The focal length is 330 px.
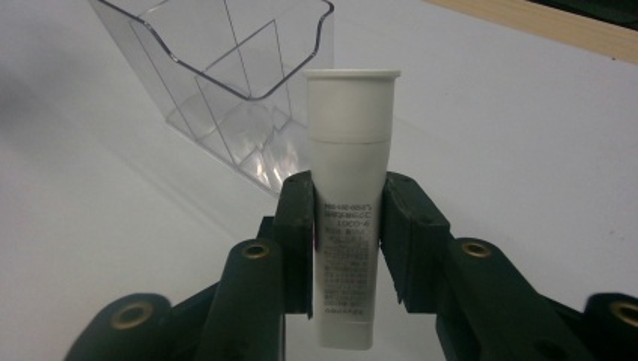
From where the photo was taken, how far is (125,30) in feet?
0.56

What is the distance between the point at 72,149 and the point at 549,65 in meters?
0.38

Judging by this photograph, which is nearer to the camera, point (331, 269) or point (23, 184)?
point (331, 269)

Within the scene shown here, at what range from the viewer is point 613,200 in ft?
0.65

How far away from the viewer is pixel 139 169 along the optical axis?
233 millimetres

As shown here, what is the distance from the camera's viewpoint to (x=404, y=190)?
9.3 centimetres

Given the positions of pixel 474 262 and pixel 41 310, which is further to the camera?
pixel 41 310

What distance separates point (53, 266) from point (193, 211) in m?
0.09

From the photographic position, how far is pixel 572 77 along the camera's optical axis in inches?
10.05

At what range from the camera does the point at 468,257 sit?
0.07 metres

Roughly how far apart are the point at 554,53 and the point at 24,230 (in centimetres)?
41.6

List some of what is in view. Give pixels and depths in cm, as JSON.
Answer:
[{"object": "white tube", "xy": [346, 226], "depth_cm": 9.4}]

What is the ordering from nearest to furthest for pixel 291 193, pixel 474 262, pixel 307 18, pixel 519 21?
pixel 474 262 < pixel 291 193 < pixel 307 18 < pixel 519 21

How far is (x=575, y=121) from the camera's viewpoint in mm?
233

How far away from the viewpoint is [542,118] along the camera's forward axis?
0.24 metres

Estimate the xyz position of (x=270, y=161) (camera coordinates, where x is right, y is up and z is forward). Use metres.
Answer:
(-0.025, 0.011, 0.175)

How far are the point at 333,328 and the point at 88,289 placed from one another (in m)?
0.16

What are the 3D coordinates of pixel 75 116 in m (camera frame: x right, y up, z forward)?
(-0.199, 0.053, 0.267)
